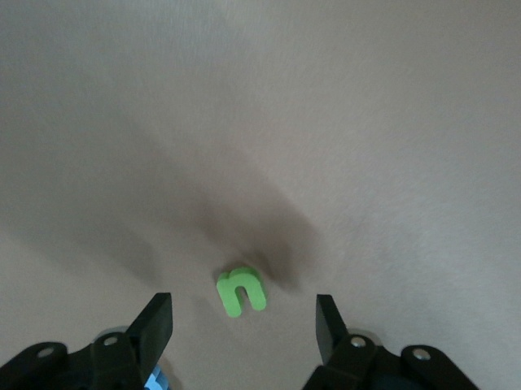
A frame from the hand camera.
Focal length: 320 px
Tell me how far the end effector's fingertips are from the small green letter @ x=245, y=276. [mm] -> 21 millimetres
